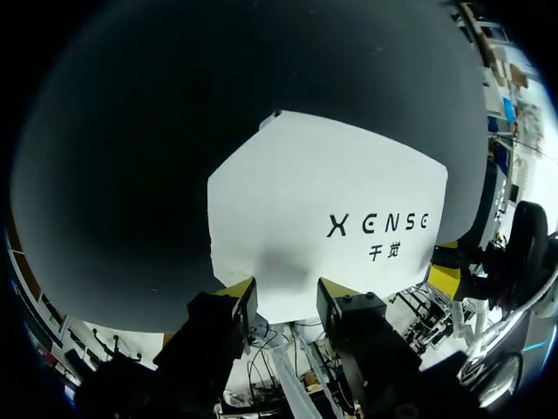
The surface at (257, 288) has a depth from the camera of 116 mm.
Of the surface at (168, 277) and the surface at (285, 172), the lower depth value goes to the surface at (285, 172).
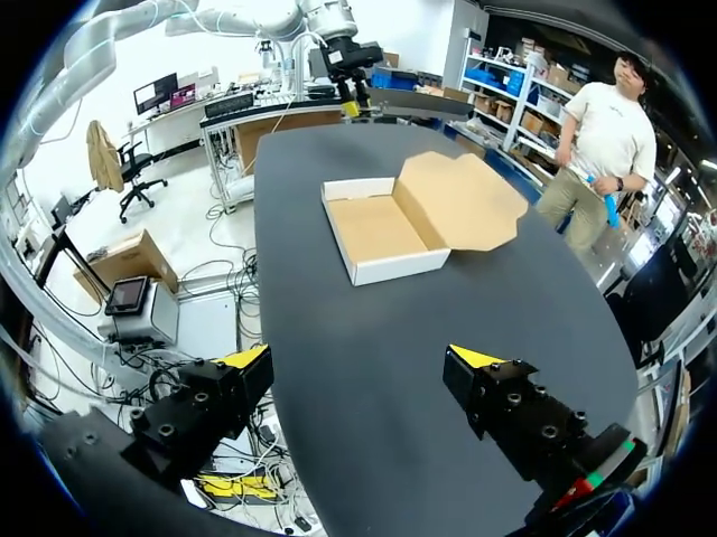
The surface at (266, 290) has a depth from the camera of 293 mm.
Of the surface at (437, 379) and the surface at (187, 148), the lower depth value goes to the surface at (437, 379).
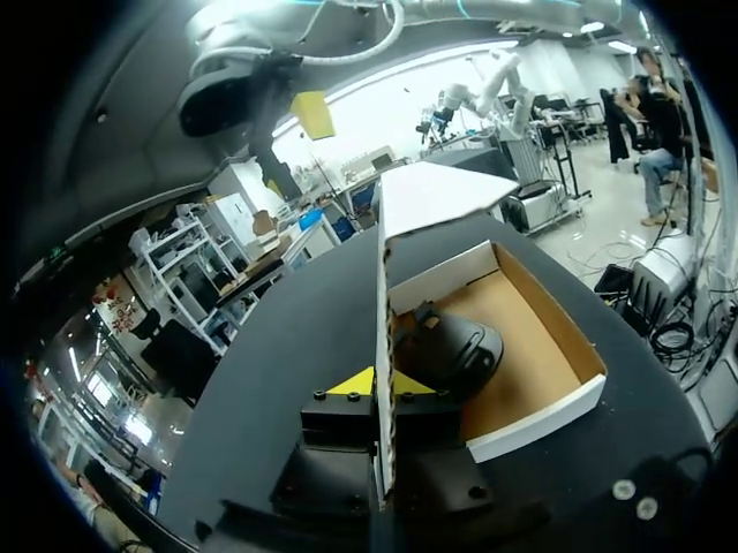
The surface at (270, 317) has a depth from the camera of 567 mm.
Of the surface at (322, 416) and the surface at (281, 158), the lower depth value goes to the surface at (322, 416).
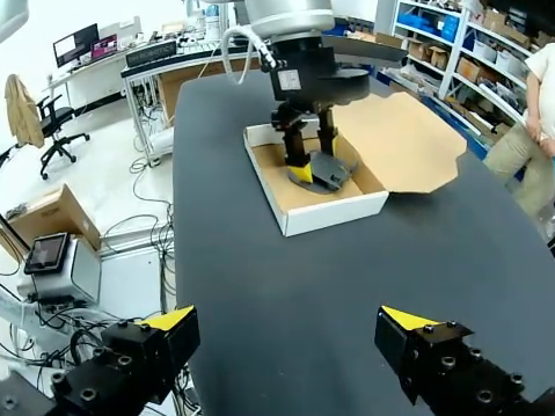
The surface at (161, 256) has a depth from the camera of 1065 mm.
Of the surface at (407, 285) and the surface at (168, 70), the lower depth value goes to the surface at (407, 285).
